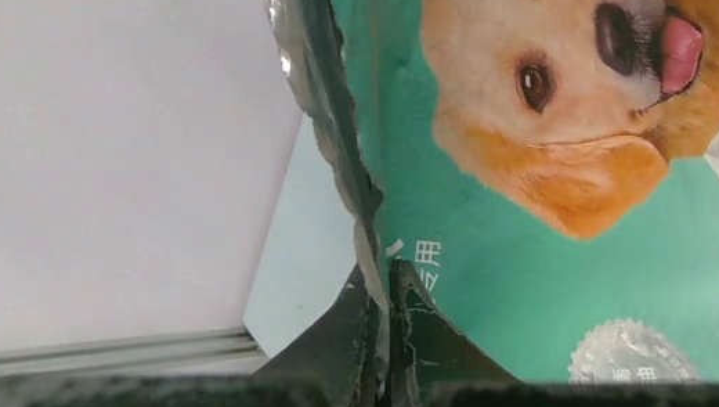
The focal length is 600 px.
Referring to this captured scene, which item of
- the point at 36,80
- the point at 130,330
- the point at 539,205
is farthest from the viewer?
the point at 130,330

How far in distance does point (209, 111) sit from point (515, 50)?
563 millimetres

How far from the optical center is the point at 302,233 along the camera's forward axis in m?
0.73

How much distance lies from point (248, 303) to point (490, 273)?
2.318ft

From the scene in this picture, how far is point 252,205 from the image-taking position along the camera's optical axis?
2.510ft

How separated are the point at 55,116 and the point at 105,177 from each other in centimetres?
8.3

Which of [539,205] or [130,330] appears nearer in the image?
[539,205]

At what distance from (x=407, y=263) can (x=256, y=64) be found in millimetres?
586

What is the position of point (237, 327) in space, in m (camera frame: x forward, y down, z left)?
(0.844, 0.172, 0.169)

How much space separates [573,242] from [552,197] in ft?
0.05

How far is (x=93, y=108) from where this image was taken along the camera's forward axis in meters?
0.61

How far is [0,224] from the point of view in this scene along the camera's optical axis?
610 mm

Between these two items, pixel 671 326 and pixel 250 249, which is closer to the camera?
pixel 671 326

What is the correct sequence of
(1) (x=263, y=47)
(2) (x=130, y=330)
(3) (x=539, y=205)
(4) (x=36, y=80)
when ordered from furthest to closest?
(2) (x=130, y=330) > (1) (x=263, y=47) > (4) (x=36, y=80) > (3) (x=539, y=205)

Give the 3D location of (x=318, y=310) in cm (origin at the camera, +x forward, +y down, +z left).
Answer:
(69.9, 12.4, 4.6)

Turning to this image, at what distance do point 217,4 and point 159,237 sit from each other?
275mm

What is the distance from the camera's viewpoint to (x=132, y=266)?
2.335 feet

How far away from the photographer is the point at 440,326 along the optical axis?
3.80 inches

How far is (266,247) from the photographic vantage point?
795 millimetres

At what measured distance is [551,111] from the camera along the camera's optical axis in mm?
160

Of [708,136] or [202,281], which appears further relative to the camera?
[202,281]

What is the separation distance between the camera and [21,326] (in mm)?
670

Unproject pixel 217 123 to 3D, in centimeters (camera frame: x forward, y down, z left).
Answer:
(68.9, -9.1, 16.1)
